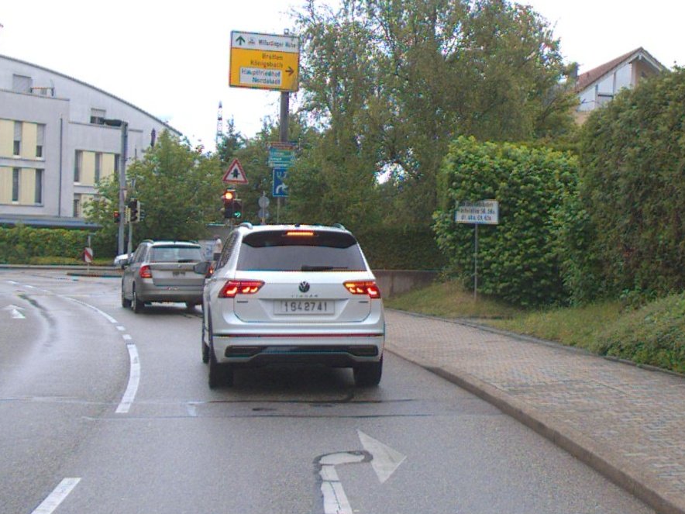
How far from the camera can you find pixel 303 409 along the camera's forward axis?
450 inches

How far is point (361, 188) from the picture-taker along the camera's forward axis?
3210 centimetres

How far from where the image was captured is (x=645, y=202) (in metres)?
17.5

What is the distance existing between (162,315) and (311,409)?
15.3m

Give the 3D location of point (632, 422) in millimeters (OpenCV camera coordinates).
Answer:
(2330, 1264, 9954)

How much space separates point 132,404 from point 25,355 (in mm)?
5561

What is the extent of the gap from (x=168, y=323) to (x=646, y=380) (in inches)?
492

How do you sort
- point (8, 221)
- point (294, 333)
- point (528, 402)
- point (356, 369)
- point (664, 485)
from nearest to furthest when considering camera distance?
point (664, 485)
point (528, 402)
point (294, 333)
point (356, 369)
point (8, 221)

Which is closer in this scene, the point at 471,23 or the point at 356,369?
the point at 356,369

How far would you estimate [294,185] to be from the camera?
33.9 metres

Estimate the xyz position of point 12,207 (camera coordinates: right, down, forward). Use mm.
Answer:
(-20561, -2993, 79665)

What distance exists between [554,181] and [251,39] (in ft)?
45.4

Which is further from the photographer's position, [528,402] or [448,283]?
[448,283]

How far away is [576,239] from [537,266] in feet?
11.8

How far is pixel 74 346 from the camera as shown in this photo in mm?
18083

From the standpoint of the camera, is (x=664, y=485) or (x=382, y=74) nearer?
(x=664, y=485)

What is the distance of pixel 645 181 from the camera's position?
17.4 meters

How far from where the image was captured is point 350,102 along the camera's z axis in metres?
33.0

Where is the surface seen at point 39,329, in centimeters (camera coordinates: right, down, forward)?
(-511, 116, 2154)

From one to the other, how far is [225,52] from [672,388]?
24667 millimetres

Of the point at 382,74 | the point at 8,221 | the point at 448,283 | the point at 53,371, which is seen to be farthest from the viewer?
the point at 8,221

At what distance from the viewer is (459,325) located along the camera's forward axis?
2157 centimetres

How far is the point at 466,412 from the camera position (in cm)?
1136
